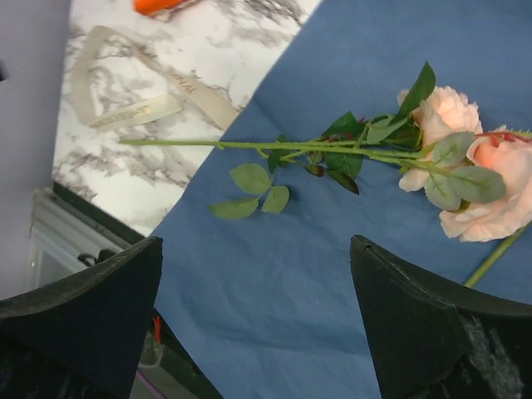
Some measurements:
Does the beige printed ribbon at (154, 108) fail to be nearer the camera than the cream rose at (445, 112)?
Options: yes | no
yes

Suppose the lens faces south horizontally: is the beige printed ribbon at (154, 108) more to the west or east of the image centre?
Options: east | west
east

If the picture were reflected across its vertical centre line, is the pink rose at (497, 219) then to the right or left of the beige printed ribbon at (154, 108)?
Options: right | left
left

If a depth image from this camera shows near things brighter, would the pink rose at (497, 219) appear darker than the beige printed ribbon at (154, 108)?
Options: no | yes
no

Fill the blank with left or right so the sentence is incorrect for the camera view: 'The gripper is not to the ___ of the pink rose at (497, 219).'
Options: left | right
left

